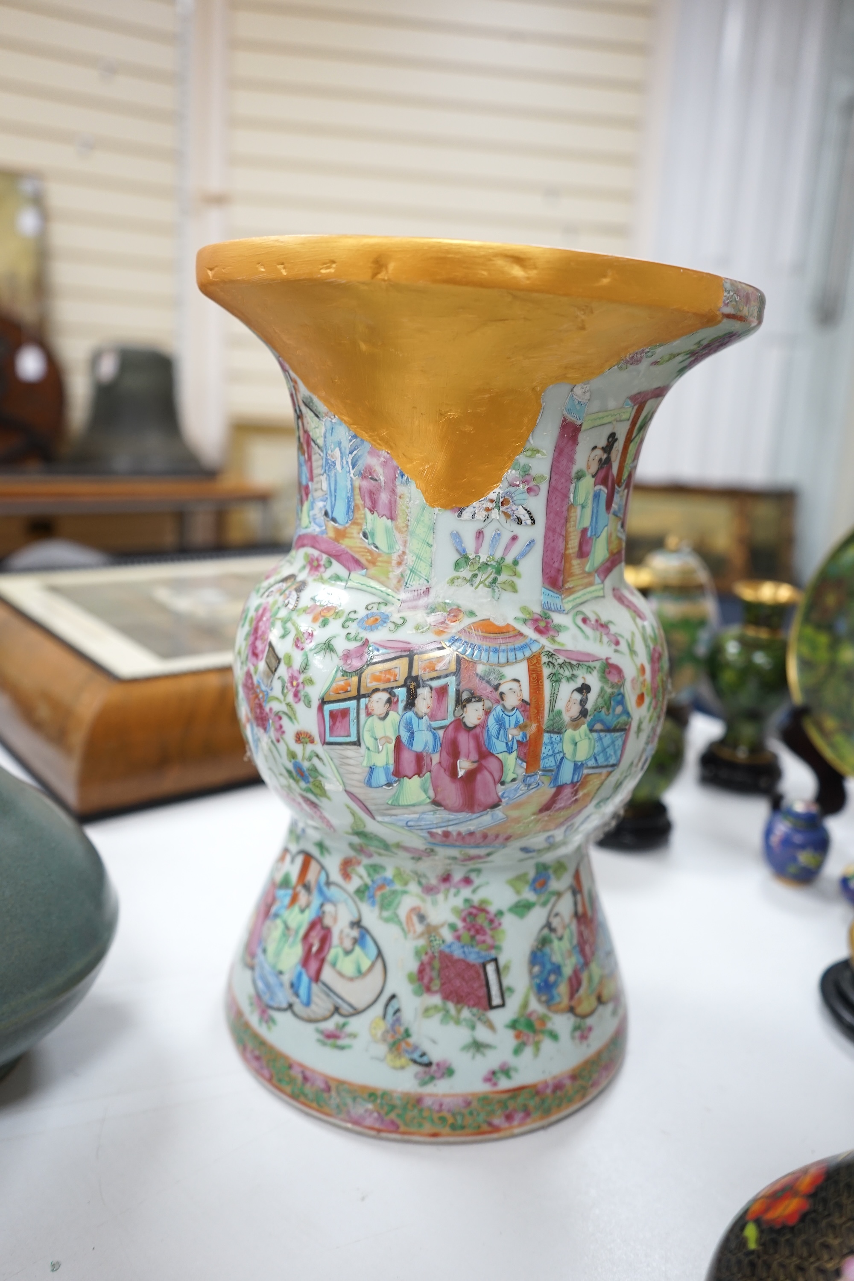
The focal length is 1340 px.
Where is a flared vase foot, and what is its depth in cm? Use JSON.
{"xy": [428, 990], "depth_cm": 57.5}
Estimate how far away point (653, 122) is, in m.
2.354
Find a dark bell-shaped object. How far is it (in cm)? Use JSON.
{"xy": [131, 419], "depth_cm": 210.8}
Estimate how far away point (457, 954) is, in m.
0.576
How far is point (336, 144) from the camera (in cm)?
230.6
